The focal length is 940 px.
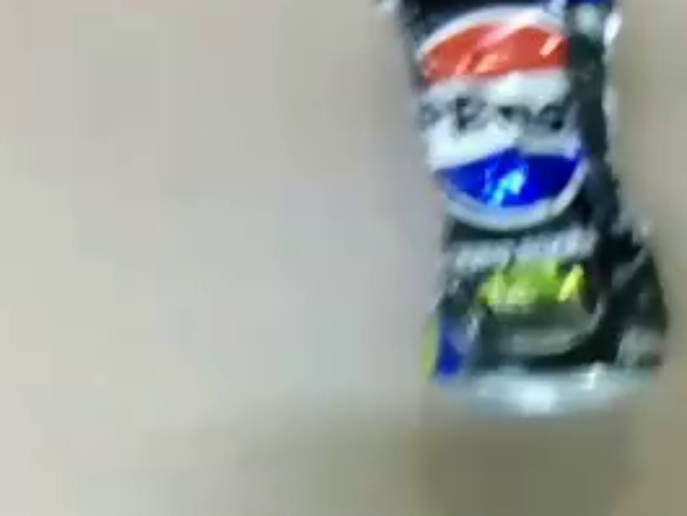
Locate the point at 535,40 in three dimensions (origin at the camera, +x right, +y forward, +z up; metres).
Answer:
(0.038, 0.184, 0.044)

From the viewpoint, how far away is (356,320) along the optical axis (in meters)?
0.232

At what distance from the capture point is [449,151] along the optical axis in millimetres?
191

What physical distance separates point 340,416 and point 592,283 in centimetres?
7.9

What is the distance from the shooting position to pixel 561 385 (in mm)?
179

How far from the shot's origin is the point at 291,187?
0.767ft

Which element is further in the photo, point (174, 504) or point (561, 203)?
point (174, 504)

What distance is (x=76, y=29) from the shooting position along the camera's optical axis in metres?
0.242

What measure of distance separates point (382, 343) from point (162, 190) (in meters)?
0.068

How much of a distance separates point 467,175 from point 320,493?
3.73 inches

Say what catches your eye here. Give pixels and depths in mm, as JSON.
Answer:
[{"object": "dark blue can", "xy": [527, 151], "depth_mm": 186}]

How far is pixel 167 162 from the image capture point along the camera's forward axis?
0.785 feet

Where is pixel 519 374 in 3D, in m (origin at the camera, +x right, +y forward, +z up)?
(0.034, 0.180, -0.022)

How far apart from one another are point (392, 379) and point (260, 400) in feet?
0.112

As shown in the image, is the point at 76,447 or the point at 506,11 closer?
the point at 506,11

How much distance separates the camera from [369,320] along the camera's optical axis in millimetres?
232

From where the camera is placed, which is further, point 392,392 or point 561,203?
point 392,392

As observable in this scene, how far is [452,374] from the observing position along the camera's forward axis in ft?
0.609
